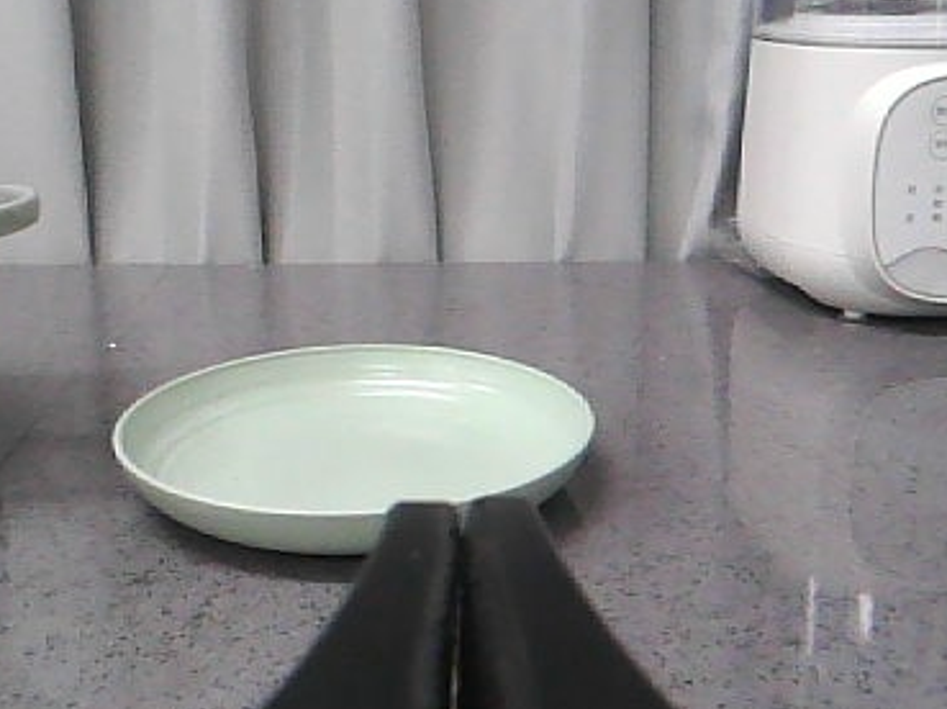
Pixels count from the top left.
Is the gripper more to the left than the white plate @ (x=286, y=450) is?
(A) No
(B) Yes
A

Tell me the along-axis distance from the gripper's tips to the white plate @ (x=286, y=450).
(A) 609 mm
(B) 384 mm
B

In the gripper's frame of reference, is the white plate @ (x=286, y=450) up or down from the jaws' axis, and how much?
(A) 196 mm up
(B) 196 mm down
B

